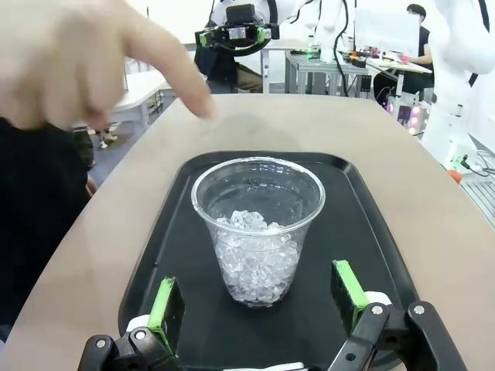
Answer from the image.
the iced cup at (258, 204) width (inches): 3.2
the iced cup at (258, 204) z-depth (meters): 0.243
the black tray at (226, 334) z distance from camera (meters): 0.215
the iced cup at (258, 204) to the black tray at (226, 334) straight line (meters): 0.116
